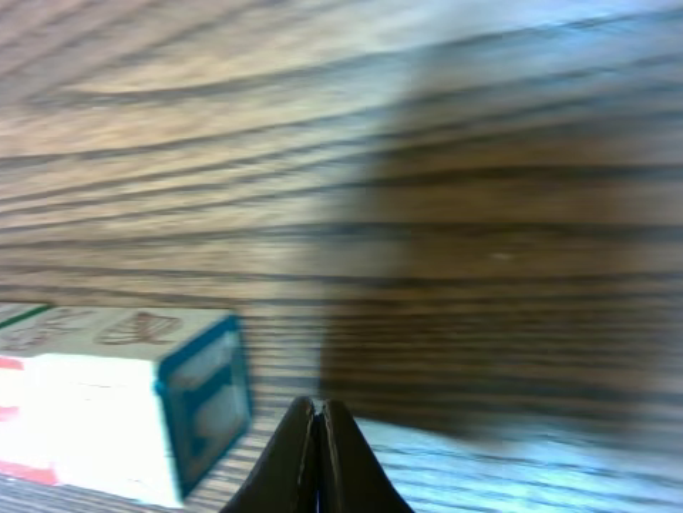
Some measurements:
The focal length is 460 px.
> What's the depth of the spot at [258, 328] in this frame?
about 0.105 metres
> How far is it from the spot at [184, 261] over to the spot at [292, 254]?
about 0.028 metres
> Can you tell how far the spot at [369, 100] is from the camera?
about 0.086 metres
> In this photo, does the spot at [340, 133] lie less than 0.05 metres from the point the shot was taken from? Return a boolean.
false
